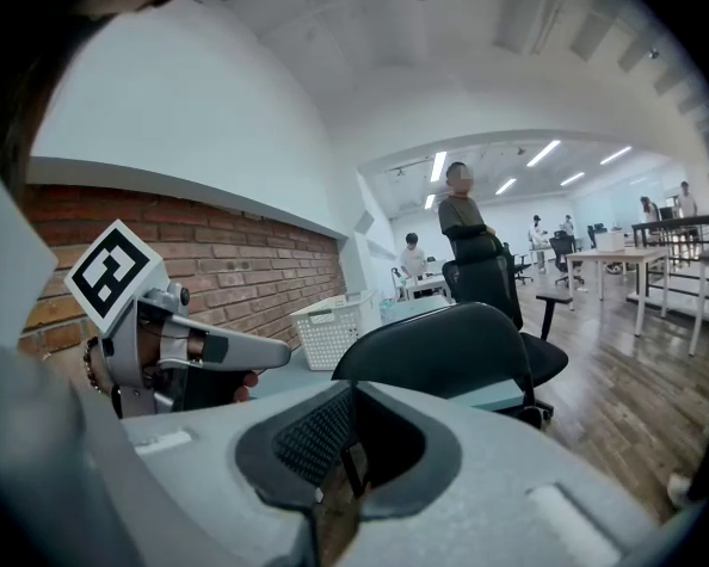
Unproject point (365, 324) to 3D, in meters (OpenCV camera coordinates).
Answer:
(0.034, 0.121, 0.527)

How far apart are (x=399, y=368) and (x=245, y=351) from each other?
10.81 inches

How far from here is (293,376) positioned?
0.554 m

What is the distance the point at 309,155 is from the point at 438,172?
3.147 m

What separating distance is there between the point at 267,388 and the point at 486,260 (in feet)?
4.371

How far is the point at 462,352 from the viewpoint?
0.310m

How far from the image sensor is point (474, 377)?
0.989 feet

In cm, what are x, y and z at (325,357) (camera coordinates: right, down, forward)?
(-9.4, 23.6, 54.2)

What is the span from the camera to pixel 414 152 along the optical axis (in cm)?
152.4

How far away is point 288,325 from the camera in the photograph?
0.837 metres

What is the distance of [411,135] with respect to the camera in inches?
56.31

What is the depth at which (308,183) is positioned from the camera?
1.057 m

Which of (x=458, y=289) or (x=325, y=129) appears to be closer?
(x=458, y=289)

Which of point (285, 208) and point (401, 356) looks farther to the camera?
point (285, 208)

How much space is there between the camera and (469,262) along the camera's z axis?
1.046m

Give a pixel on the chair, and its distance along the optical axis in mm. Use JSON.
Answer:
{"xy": [448, 341], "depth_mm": 316}

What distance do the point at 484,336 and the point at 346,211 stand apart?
1527 millimetres

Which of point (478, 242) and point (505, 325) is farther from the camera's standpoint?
point (478, 242)
